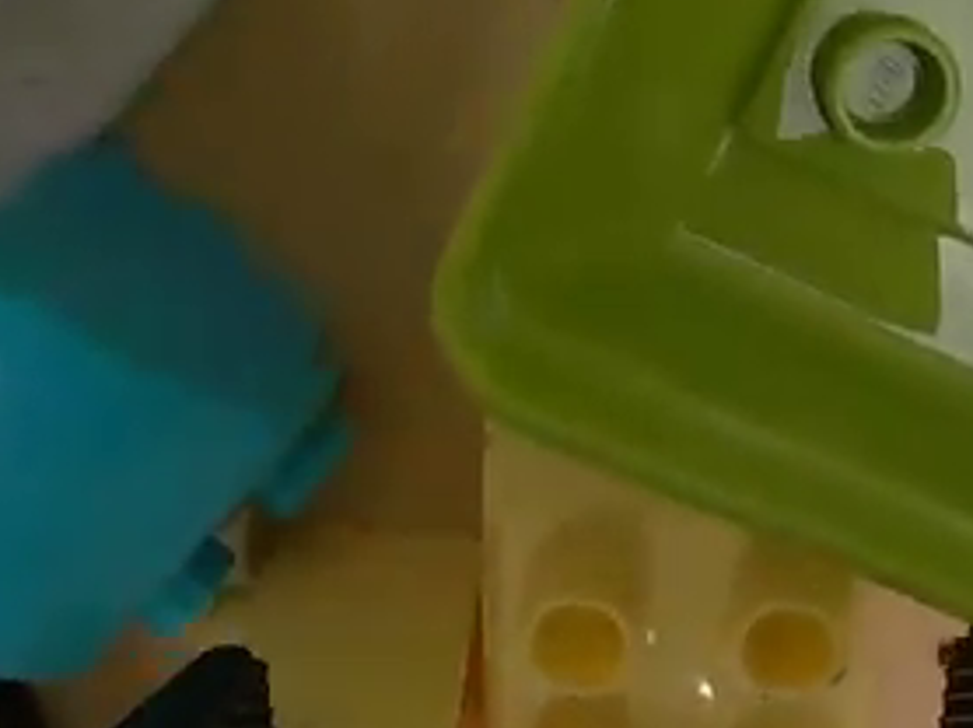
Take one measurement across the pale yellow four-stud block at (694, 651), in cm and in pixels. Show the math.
Actual size: about 3.0 cm
Edge pixels: (484, 648), (865, 655)
Size in the image = sqrt((865 - 484)^2 + (655 - 648)^2) = 381 px
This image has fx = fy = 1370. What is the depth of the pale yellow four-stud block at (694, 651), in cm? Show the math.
Depth = focal length * actual size / size in the image = 1370 * 3.0 / 381 = 10.8 cm
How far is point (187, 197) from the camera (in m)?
0.122
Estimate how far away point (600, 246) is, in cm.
9.3
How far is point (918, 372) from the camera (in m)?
0.103
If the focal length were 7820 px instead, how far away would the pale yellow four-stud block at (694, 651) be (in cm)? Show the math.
Depth = focal length * actual size / size in the image = 7820 * 3.0 / 381 = 61.6 cm
